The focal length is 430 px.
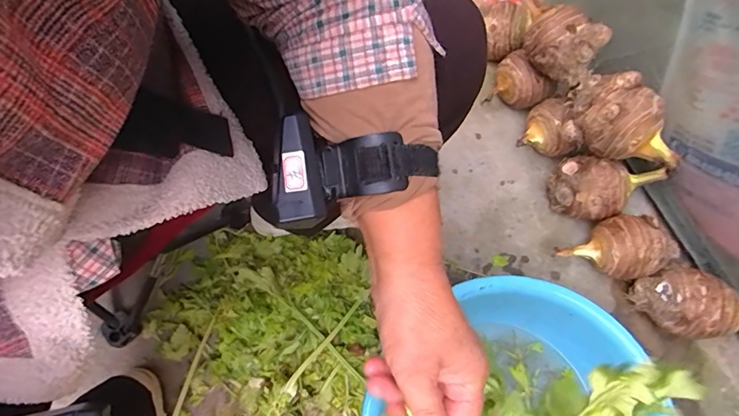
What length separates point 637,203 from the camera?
0.756m

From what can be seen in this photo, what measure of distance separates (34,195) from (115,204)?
4.00 inches

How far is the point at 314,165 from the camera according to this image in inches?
10.75

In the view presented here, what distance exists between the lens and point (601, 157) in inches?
26.36

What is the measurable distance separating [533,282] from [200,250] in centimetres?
49.5

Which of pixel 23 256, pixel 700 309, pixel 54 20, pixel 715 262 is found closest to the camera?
pixel 54 20

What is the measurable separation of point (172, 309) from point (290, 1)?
1.761 ft

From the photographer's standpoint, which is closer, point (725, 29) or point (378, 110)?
point (378, 110)

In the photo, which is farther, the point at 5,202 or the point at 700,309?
the point at 700,309

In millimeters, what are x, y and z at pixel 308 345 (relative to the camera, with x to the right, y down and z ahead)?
(-85, 191, 599)

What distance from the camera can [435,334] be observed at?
0.254 metres

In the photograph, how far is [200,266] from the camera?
2.188ft

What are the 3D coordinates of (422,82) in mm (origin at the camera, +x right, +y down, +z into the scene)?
(34, -79, 272)

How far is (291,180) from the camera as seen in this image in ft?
0.886

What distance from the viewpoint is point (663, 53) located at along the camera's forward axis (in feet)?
2.247

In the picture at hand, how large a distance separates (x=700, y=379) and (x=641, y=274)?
20.1 centimetres

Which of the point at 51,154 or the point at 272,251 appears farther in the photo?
the point at 272,251

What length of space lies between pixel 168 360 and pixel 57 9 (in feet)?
1.915

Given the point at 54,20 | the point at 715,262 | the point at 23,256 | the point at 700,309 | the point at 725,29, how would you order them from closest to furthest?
the point at 54,20 < the point at 23,256 < the point at 725,29 < the point at 700,309 < the point at 715,262

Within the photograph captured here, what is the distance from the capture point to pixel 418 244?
26.4 centimetres

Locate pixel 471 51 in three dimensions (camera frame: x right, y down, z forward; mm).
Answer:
(84, -129, 354)

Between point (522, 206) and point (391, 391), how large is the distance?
525 millimetres

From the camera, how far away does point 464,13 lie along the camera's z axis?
0.347 m
